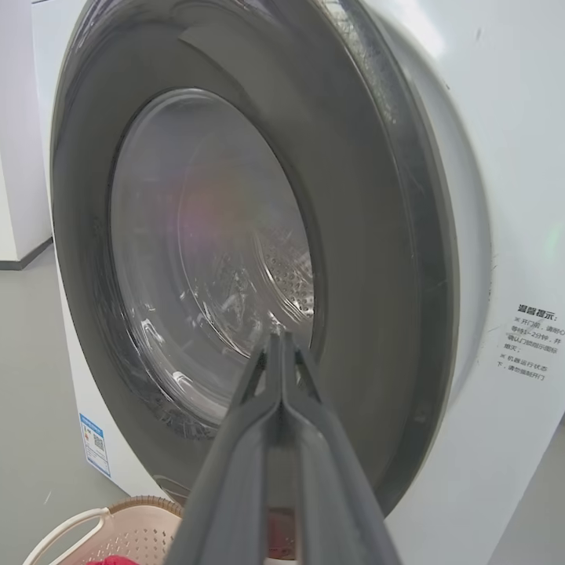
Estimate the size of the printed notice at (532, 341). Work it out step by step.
Physical size ≈ 4.7 cm
Edge pixels: (521, 375), (543, 309)
Size in the image = √((543 - 521)² + (375 - 309)²) = 70 px
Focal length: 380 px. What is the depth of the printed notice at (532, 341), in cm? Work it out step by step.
Distance from the camera = focal length · physical size / size in the image = 380 · 4.7 / 70 = 25.5 cm
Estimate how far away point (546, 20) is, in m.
0.196
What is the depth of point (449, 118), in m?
0.247
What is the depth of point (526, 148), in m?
0.222
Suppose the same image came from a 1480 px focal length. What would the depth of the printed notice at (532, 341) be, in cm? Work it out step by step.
Distance from the camera = focal length · physical size / size in the image = 1480 · 4.7 / 70 = 99.4 cm
